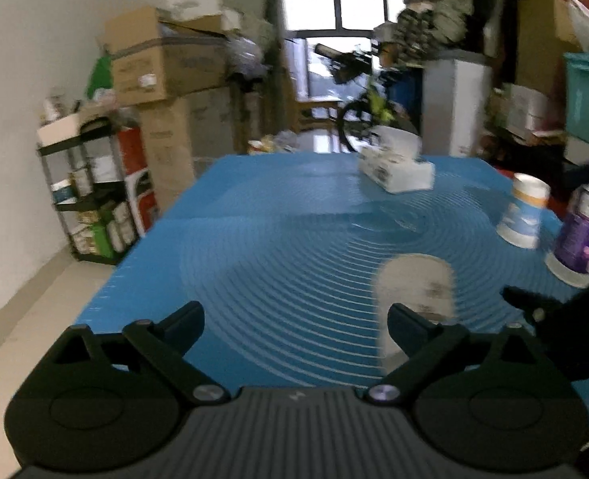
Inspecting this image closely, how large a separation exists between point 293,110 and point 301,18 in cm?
150.6

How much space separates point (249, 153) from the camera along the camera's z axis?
159.0 cm

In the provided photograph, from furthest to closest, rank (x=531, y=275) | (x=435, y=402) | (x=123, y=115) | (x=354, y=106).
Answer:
(x=354, y=106), (x=123, y=115), (x=531, y=275), (x=435, y=402)

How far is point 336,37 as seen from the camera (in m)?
2.707

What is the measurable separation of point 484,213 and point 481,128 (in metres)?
1.336

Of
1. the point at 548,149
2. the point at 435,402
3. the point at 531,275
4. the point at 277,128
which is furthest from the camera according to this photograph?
the point at 277,128

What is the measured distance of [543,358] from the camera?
5.9 cm

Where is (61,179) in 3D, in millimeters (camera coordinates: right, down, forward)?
(-1031, -258, 1010)

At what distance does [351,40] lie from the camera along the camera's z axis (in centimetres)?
270.8

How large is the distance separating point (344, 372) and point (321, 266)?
13.3 centimetres

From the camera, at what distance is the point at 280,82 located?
6.737 ft

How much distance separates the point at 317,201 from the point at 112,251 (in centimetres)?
96.8

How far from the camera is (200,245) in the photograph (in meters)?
0.367

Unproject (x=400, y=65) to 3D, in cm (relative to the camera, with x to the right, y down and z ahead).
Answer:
(81.0, -133.7, 192.2)

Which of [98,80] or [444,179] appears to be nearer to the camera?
[444,179]

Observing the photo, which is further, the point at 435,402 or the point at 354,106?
the point at 354,106

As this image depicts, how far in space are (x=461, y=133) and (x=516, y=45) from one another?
632 millimetres

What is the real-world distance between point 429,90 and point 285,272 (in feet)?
6.491

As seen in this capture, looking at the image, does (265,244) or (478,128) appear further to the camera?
(478,128)

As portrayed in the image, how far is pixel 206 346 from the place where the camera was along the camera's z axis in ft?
0.763

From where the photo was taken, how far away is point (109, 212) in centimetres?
102.5

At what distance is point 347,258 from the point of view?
0.328 metres

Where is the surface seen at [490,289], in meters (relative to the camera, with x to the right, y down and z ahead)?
(0.203, 0.053, 0.260)
